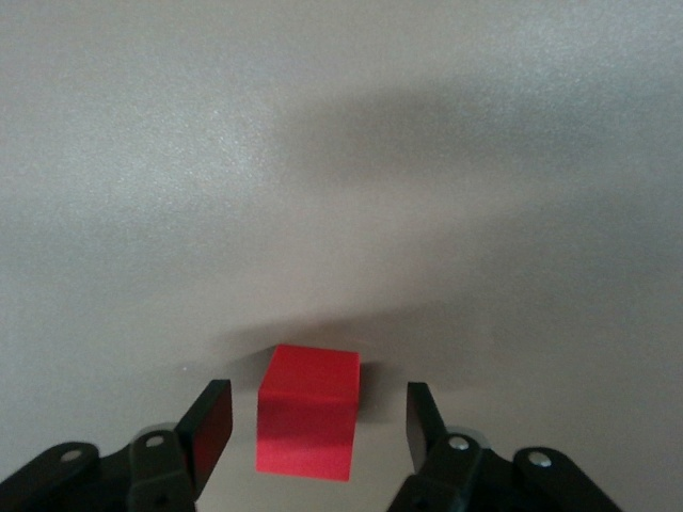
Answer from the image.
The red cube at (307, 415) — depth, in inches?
6
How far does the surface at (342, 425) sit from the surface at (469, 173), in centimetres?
10
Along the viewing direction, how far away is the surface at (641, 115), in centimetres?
15
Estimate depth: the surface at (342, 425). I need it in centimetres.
15
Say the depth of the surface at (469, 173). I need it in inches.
6
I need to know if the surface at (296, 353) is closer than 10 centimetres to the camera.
No
